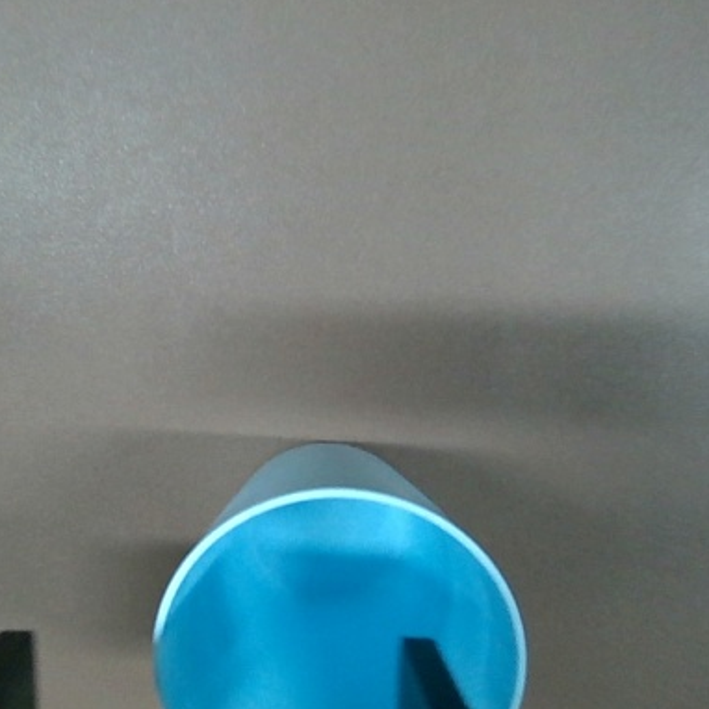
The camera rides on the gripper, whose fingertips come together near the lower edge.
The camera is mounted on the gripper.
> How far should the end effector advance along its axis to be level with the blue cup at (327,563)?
6.4 cm in the pointing direction.
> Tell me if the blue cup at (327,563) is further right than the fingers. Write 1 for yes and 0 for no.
1
